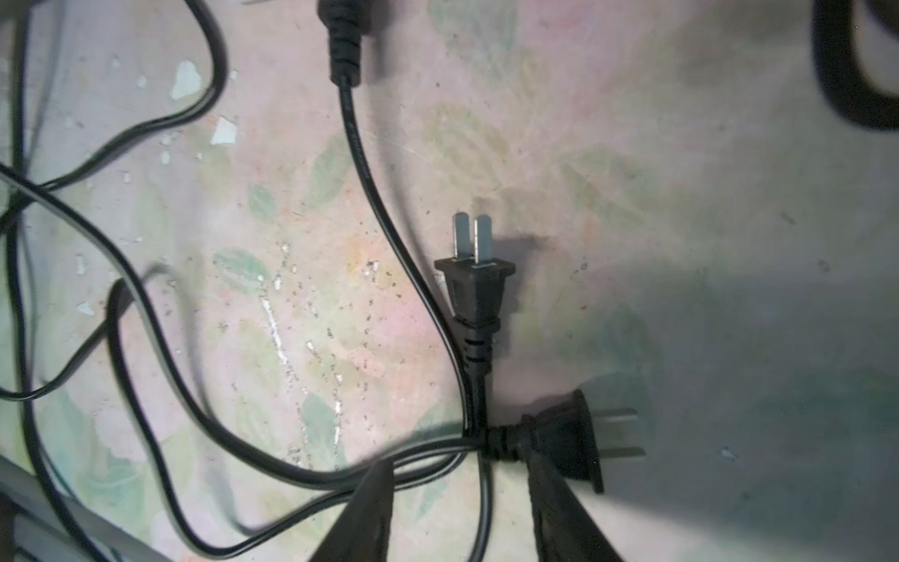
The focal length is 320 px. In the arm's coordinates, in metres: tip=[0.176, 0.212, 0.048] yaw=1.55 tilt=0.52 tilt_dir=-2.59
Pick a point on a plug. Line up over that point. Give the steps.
Plug: pixel (338, 22)
Going straight down, the gripper lands at: (476, 426)
Offset right in the picture ≈ -0.045 m
Offset up in the picture ≈ 0.137 m
Picture right, in the arm's axes = (cos(yaw), sin(yaw)) = (cos(1.55), sin(1.55)) = (0.021, 1.000)
Picture up, in the arm's axes = (-sin(yaw), cos(yaw)) = (-1.000, 0.021)
Move = offset right × picture right + offset up × picture up = -0.045 × (0.021, 1.000) + 0.137 × (-1.000, 0.021) = (-0.138, -0.042) m
Target = tip + move = (0.176, 0.212) + (-0.138, -0.042) = (0.038, 0.170) m
Length of the move = √((-0.138)² + (-0.042)²) = 0.144 m
Lined up already (within 0.02 m)? 0.144 ≥ 0.02, so no
